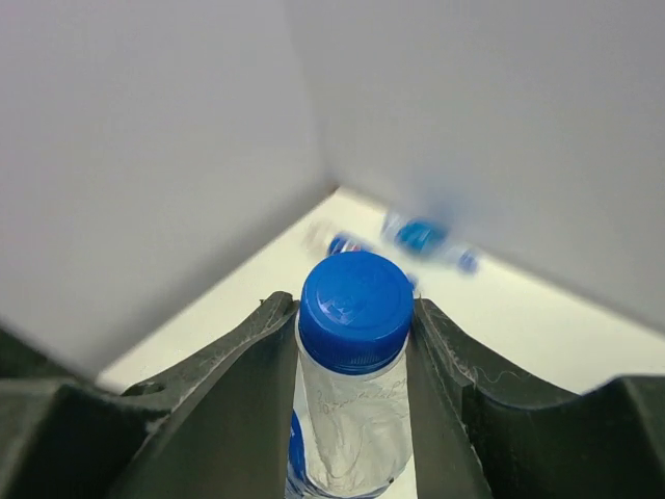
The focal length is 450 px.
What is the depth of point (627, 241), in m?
0.61
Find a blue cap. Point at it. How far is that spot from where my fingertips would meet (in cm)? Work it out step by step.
Where the fingertips would meet: at (352, 304), depth ≈ 14.9 cm
Blue cap: at (356, 296), depth ≈ 11.4 cm
Forward = object depth − fingertip depth = 11.4 − 14.9 = -3.5 cm
Right of the fingertips ≈ 0.2 cm
Down from the fingertips ≈ -0.6 cm
Total distance = √(forward² + right² + down²) = √((-3.5)² + 0.2² + (-0.6)²) = 3.6 cm
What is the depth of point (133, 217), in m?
0.73
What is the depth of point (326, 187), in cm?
104.8
